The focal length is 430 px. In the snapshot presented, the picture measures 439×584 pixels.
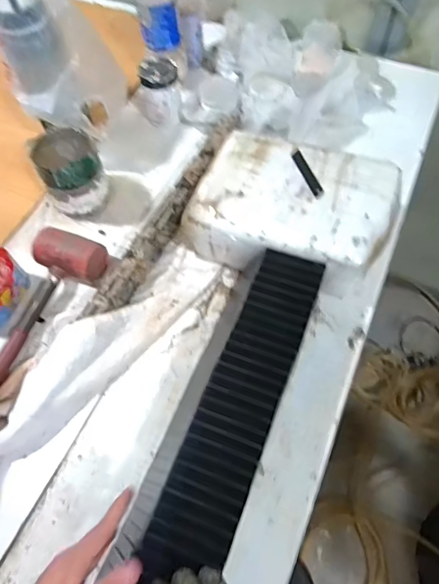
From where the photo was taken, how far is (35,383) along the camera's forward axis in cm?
57.6

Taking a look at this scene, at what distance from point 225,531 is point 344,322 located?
337mm

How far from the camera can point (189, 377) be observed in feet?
2.020

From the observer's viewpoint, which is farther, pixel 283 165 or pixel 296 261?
pixel 283 165

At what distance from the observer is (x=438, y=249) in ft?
4.616

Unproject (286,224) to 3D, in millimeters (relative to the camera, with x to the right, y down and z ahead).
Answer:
(93, -95, 603)

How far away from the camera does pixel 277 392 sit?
50.7 centimetres

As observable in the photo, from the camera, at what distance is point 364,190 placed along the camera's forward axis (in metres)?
0.621

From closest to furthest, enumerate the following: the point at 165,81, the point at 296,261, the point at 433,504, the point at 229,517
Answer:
the point at 229,517 → the point at 296,261 → the point at 165,81 → the point at 433,504

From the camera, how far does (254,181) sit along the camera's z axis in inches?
25.29

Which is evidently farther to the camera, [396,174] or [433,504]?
[433,504]

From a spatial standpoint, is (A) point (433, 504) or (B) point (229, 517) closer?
(B) point (229, 517)

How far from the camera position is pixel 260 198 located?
621 millimetres

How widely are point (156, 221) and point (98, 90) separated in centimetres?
24.7

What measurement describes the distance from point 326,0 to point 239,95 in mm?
326

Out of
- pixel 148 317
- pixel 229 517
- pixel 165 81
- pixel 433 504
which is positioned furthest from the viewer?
pixel 433 504

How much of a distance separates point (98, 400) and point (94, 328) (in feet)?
0.334

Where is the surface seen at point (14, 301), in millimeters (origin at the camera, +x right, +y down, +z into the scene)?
(-322, 15, 676)

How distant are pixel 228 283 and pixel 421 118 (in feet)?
1.700

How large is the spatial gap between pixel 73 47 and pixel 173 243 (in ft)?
1.124

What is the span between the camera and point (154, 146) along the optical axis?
838 mm

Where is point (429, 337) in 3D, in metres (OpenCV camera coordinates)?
(0.715, 0.156, 1.468)

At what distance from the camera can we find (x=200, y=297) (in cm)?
67.9
